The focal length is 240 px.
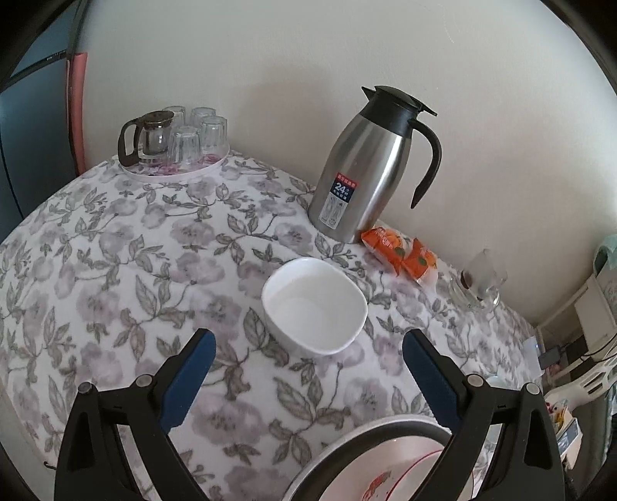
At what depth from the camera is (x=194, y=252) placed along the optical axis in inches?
12.05

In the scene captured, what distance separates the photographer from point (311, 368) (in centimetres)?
25.7

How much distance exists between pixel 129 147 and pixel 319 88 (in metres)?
0.43

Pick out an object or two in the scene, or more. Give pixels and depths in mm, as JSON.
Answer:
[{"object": "square white bowl", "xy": [314, 305], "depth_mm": 308}, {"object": "counter", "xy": [115, 269], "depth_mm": 245}, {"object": "steel flask", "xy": [362, 170], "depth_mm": 325}]

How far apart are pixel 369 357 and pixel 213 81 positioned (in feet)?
2.26

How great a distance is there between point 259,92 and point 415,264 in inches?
19.61

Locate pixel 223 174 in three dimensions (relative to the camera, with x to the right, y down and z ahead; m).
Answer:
(-0.176, -0.190, 0.449)

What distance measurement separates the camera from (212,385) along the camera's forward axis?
0.689ft

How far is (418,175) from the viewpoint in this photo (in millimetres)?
437

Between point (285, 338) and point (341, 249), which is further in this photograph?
point (341, 249)

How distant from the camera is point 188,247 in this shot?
12.19 inches

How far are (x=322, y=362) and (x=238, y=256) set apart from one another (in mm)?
183

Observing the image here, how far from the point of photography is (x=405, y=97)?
250 millimetres

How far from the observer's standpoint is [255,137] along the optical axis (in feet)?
1.66

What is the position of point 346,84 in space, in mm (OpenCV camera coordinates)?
(78, -364, 371)

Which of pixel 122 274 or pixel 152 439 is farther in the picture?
pixel 122 274

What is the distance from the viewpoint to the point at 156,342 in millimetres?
216

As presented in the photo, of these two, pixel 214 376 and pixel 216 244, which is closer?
pixel 214 376
